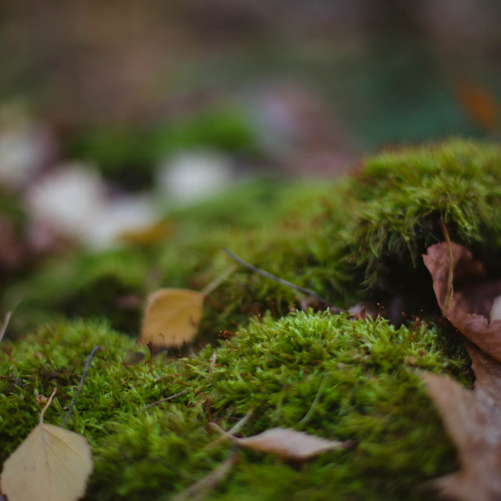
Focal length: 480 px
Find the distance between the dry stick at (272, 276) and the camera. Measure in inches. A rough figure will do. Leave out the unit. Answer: 8
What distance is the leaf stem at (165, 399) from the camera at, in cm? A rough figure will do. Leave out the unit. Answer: 17
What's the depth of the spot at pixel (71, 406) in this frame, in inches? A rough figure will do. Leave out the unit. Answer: 7
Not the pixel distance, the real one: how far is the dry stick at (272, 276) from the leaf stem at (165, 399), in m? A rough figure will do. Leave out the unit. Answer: 0.07
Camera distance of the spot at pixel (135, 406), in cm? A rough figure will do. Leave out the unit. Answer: 17
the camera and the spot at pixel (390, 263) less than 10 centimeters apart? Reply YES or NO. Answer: NO.
